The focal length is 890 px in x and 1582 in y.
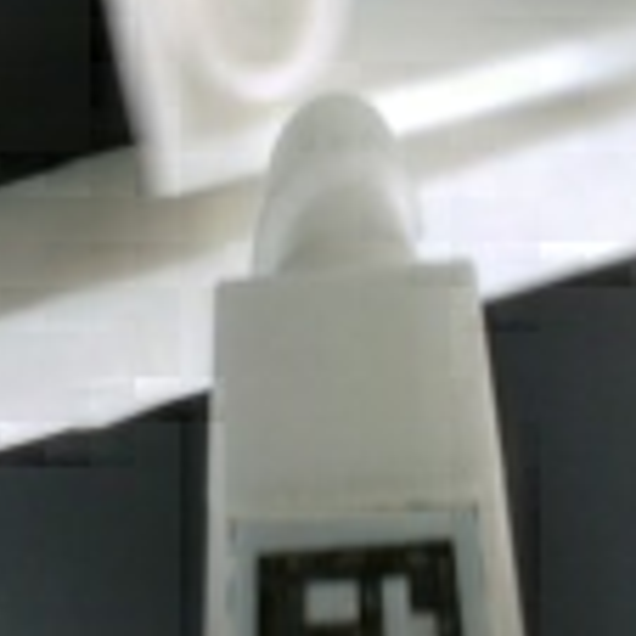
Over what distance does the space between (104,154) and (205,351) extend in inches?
1.56

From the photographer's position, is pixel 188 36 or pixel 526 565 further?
pixel 526 565

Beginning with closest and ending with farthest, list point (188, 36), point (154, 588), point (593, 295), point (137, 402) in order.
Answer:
point (188, 36) → point (137, 402) → point (593, 295) → point (154, 588)

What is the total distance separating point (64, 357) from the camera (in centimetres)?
19.2

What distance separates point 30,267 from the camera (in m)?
0.196

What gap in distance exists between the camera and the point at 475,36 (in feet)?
0.606

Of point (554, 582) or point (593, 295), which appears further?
point (554, 582)

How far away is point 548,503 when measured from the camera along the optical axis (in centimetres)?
25.9

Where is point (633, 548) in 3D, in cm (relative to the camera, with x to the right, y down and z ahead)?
(9.5, 3.9, 26.7)

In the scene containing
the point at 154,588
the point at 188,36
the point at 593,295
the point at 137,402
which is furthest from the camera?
the point at 154,588

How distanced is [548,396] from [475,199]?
6.8 cm

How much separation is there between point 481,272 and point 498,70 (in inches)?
1.16

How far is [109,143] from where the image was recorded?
21.1 cm

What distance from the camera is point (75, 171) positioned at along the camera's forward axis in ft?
0.690

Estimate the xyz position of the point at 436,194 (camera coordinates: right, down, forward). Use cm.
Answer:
(2.5, -1.5, 18.9)

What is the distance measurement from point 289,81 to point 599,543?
143 mm

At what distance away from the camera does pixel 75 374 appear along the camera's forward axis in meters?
0.194

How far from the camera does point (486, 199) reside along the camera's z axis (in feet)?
0.624

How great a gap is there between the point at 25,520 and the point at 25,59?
0.083 m

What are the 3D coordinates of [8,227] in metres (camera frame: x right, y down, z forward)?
(-0.071, -0.011, 0.205)

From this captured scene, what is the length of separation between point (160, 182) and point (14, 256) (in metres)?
0.034

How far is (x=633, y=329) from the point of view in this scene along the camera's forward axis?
0.237 meters

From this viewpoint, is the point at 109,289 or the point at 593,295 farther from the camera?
the point at 593,295
